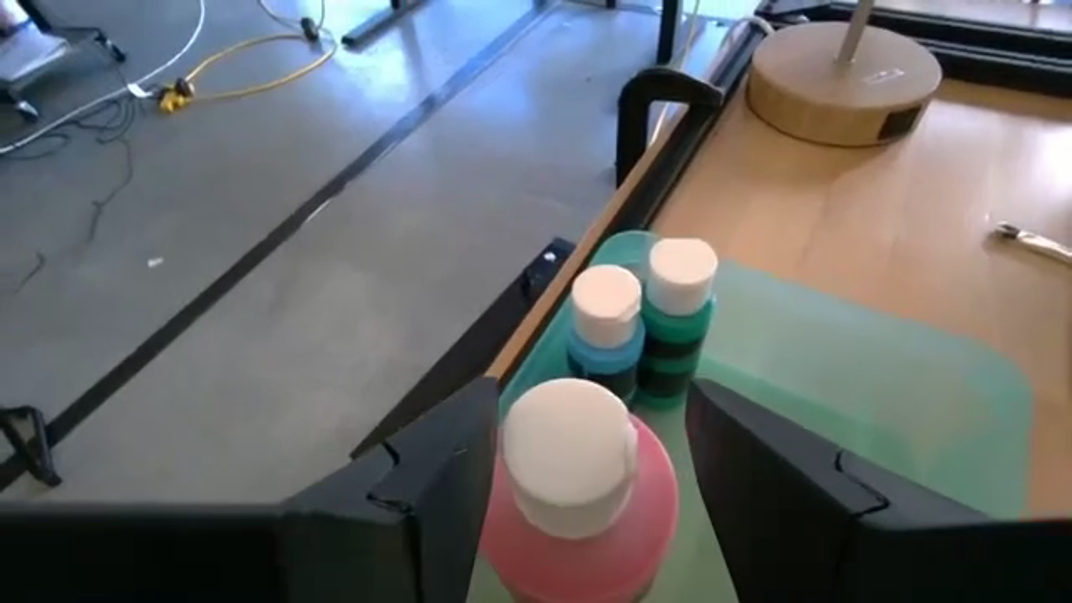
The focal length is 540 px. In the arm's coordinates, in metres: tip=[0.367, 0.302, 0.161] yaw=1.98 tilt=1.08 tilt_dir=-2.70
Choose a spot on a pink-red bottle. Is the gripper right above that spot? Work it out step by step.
Pink-red bottle: at (577, 501)
Where the gripper would land: (591, 402)
Error right in the picture ≈ -0.004 m
Error up in the picture ≈ -0.019 m
Picture right, in the arm's axes = (cos(yaw), sin(yaw)) = (cos(1.98), sin(1.98)) = (-0.398, 0.917)
Picture up, in the arm's axes = (-sin(yaw), cos(yaw)) = (-0.917, -0.398)
Move = error right * picture right + error up * picture up = -0.004 * (-0.398, 0.917) + (-0.019) * (-0.917, -0.398) = (0.019, 0.004) m
New position = tip + move = (0.367, 0.302) + (0.019, 0.004) = (0.386, 0.306) m
Distance to move = sqrt(0.019^2 + 0.004^2) = 0.019 m
Lined up (within 0.02 m)? 0.019 < 0.02, so yes
